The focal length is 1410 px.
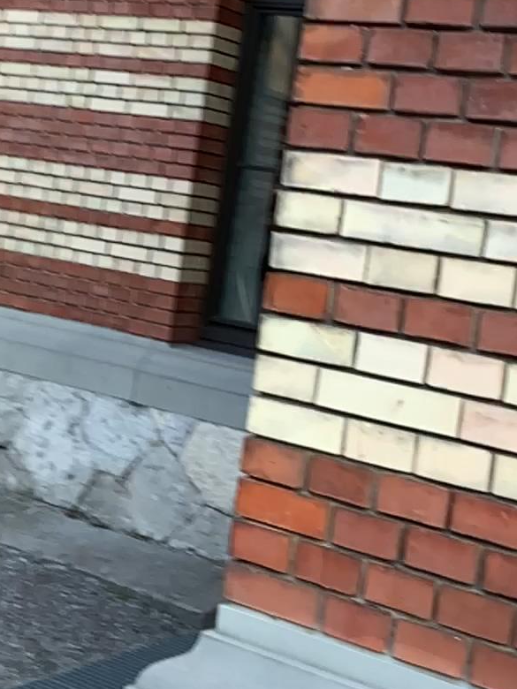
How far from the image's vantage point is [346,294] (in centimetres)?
227

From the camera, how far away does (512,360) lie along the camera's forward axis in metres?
2.13

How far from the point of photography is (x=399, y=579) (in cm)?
223

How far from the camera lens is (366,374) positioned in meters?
2.25

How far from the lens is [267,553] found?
2369 mm

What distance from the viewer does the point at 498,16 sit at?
213cm

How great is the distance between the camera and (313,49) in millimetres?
2273
